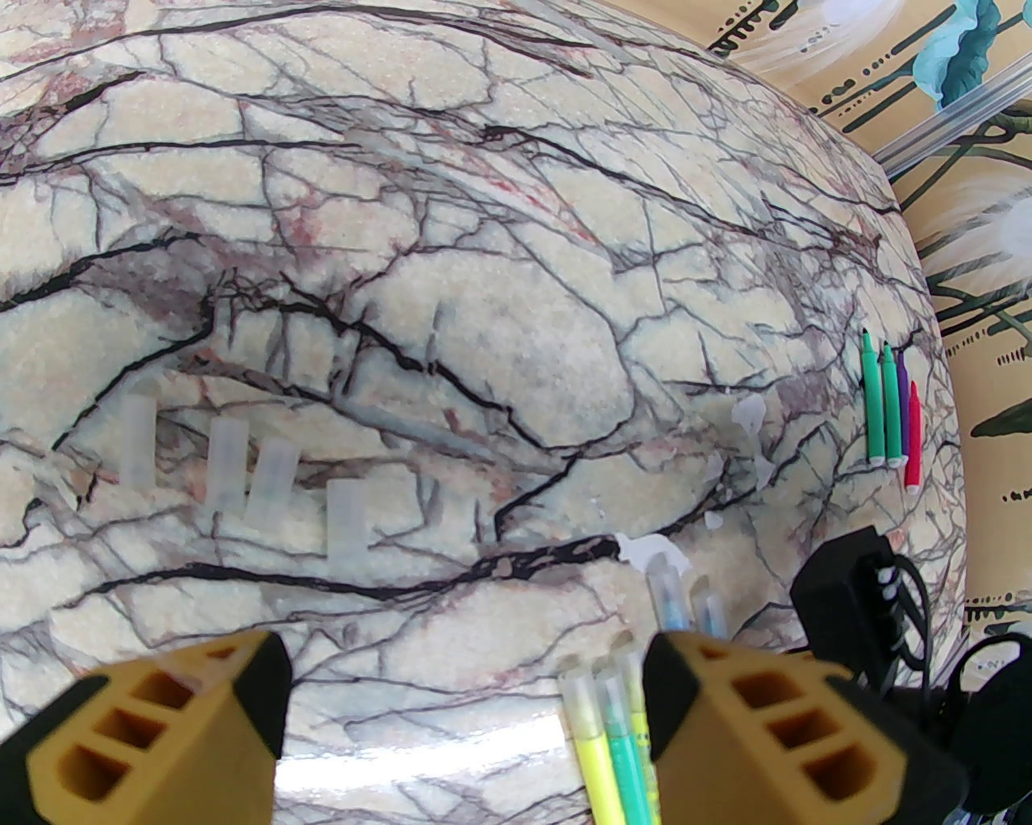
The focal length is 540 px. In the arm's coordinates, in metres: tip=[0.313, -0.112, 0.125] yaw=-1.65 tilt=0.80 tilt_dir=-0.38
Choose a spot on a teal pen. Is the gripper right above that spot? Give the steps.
Teal pen: pixel (614, 702)
Spot straight below the gripper: (352, 591)
Gap right in the image ≈ 0.117 m
Gap up in the image ≈ -0.060 m
Image right, in the arm's axes = (cos(yaw), sin(yaw)) = (cos(-1.65), sin(-1.65)) = (-0.079, -0.997)
Image up, in the arm's axes = (-sin(yaw), cos(yaw)) = (0.997, -0.079)
Move = gap right × image right + gap up × image up = 0.117 × (-0.079, -0.997) + (-0.060) × (0.997, -0.079) = (-0.069, -0.112) m
Goal = tip + move = (0.313, -0.112) + (-0.069, -0.112) = (0.244, -0.224) m
Distance to move = √((-0.069)² + (-0.112)²) = 0.132 m
Lined up (within 0.02 m)? 0.132 ≥ 0.02, so no
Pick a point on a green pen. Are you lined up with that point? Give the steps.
Green pen: pixel (868, 359)
Spot straight below the gripper: (352, 591)
Gap right in the image ≈ 0.411 m
Gap up in the image ≈ 0.145 m
Image right, in the arm's axes = (cos(yaw), sin(yaw)) = (cos(-1.65), sin(-1.65)) = (-0.079, -0.997)
Image up, in the arm's axes = (-sin(yaw), cos(yaw)) = (0.997, -0.079)
Move = gap right × image right + gap up × image up = 0.411 × (-0.079, -0.997) + 0.145 × (0.997, -0.079) = (0.112, -0.421) m
Goal = tip + move = (0.313, -0.112) + (0.112, -0.421) = (0.425, -0.533) m
Distance to move = √(0.112² + (-0.421)²) = 0.436 m
Lined up (within 0.02 m)? 0.436 ≥ 0.02, so no
